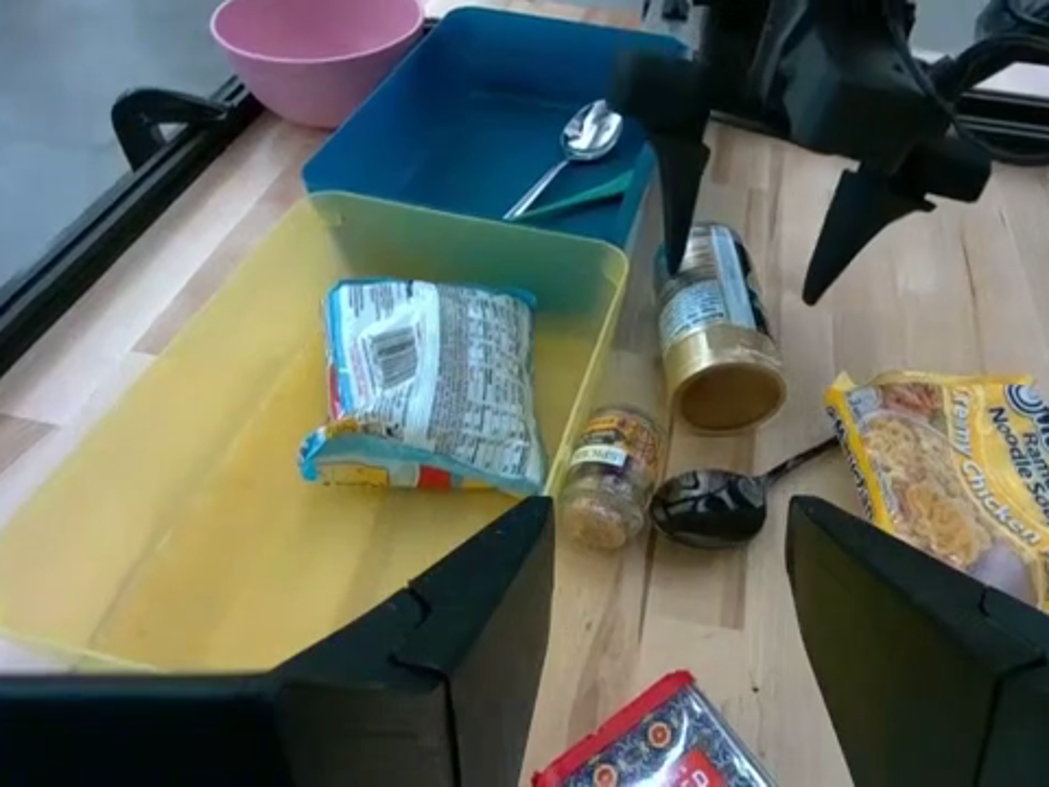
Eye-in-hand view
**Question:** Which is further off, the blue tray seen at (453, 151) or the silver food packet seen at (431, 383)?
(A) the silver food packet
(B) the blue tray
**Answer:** B

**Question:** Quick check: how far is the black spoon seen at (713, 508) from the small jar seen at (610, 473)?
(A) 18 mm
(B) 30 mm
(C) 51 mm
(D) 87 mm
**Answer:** C

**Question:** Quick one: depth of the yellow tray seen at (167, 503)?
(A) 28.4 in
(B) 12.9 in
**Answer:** B

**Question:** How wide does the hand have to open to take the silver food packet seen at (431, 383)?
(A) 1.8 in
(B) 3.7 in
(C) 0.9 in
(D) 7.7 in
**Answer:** B

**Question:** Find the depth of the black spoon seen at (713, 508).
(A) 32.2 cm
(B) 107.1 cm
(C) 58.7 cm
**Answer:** A

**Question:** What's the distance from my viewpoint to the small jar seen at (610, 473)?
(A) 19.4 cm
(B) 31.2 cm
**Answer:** B

